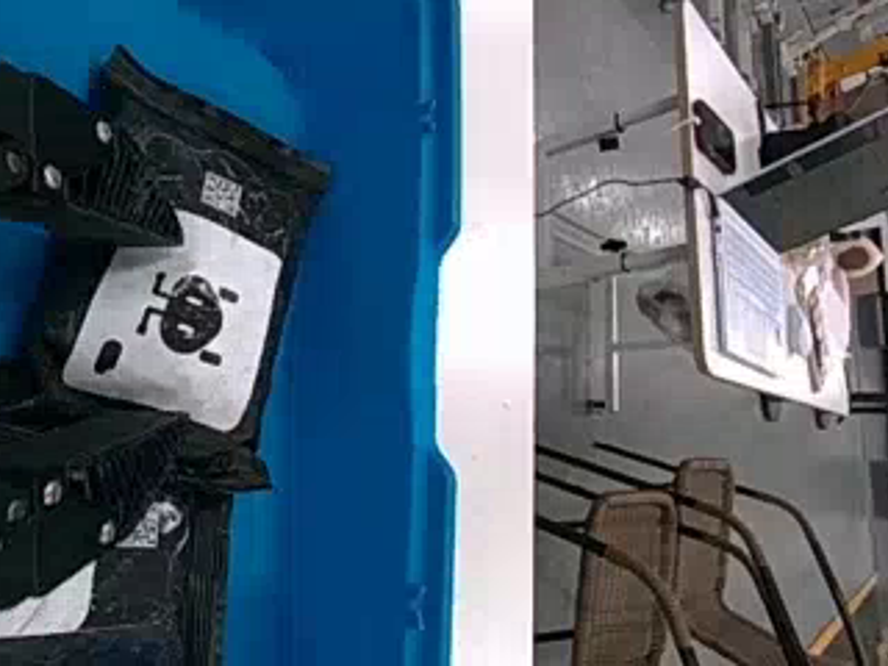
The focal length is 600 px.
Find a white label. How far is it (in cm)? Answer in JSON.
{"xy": [167, 351], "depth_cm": 20.0}
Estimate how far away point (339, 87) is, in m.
0.262
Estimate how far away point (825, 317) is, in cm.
141.3
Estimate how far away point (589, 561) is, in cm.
111.3
